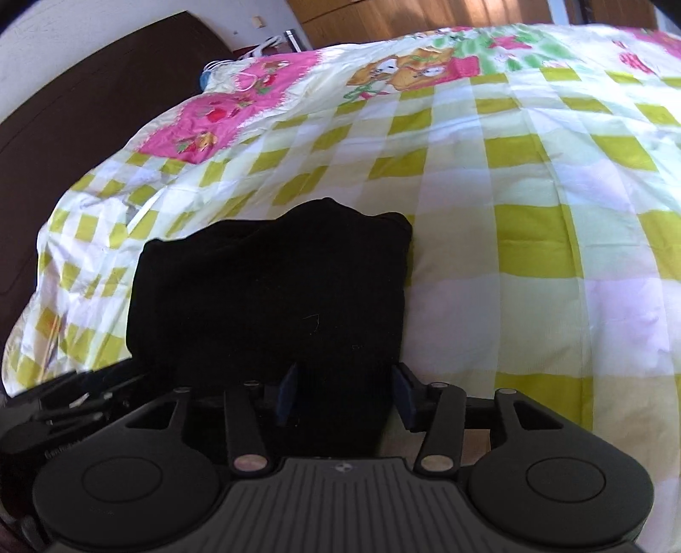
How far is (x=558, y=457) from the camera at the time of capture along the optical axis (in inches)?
1.97

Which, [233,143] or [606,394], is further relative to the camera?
[233,143]

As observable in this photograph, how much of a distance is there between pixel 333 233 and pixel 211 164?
445 millimetres

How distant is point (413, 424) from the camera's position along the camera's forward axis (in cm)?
9.3

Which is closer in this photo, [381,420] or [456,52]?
[381,420]

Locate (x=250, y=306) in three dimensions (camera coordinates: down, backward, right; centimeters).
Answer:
(0.5, -15.6, -4.6)

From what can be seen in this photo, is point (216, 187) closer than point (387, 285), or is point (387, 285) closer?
point (387, 285)

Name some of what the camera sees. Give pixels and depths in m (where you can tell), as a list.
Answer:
- black pants [272, 293]: 0.156 m
- checked bedspread [531, 238]: 0.168 m
- dark wooden headboard [64, 111]

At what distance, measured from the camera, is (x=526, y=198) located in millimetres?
186

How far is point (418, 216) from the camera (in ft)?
0.709

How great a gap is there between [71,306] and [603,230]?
756 millimetres

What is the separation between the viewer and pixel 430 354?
0.153 metres

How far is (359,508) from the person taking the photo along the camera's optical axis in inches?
1.76

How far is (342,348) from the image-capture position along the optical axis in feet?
0.441

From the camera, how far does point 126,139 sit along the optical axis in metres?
0.772

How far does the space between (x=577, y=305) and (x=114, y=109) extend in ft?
4.030

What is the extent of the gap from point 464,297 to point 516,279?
3.3 centimetres

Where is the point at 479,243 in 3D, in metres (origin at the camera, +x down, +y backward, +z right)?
(-0.032, -0.181, 0.085)
